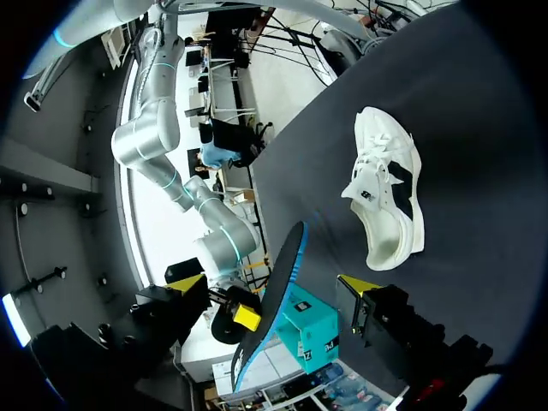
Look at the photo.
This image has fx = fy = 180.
Measure the shoe @ [385, 197] to the insole @ [278, 300], straight line. I need it in millimetres. Roughly is fine. Say it as you would aloud.
=> one hundred ninety-eight millimetres
does the insole @ [278, 300] sit further than 300 millimetres away from the lens
=> no
Could you check which is nearer to the camera, the shoe @ [385, 197] or pixel [356, 268]?
=> the shoe @ [385, 197]
From this vantage point, how far off is pixel [279, 109], in millimetres? Roughly is fine. Say it as you would aloud.
=> two thousand ninety-nine millimetres
